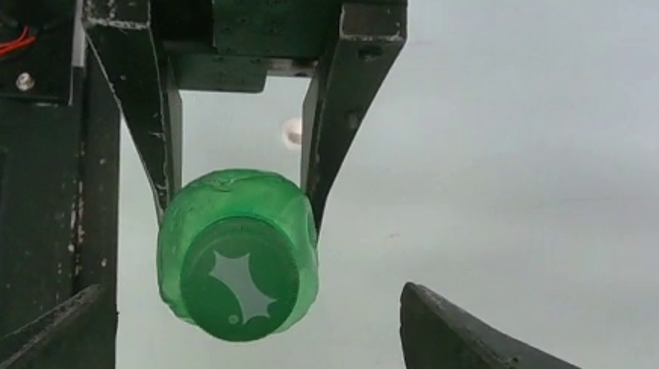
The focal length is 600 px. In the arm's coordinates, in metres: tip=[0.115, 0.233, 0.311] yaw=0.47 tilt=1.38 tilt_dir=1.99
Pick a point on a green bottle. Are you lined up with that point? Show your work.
Green bottle: pixel (240, 239)
Spot straight below the gripper: (256, 295)
Offset right in the picture ≈ -0.006 m
Offset up in the picture ≈ 0.010 m
Picture right, in the arm's axes = (cos(yaw), sin(yaw)) = (cos(0.47), sin(0.47)) = (0.892, 0.453)
Picture up, in the arm's axes = (-sin(yaw), cos(yaw)) = (-0.453, 0.892)
Move = offset right * picture right + offset up * picture up = -0.006 * (0.892, 0.453) + 0.010 * (-0.453, 0.892) = (-0.010, 0.006) m
New position = tip + move = (0.115, 0.233) + (-0.010, 0.006) = (0.105, 0.239) m
Distance to move = sqrt((-0.010)^2 + 0.006^2) = 0.012 m
Lined up (within 0.02 m)? 0.012 < 0.02, so yes
